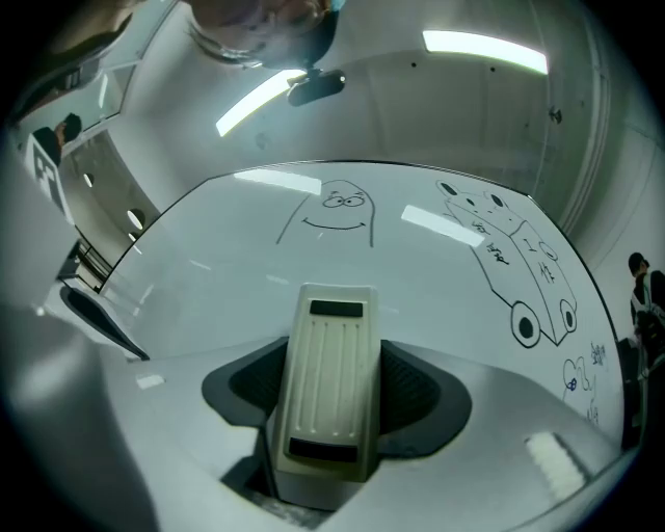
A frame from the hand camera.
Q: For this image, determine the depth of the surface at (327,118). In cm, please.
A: It's about 134.6 cm away.
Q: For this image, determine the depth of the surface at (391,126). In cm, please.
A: It's about 134.9 cm away.
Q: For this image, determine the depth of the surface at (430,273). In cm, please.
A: It's about 14.1 cm away.
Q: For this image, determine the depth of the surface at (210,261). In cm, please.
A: It's about 17.8 cm away.
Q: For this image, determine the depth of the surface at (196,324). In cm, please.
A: It's about 12.1 cm away.
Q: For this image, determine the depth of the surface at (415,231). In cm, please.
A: It's about 18.2 cm away.
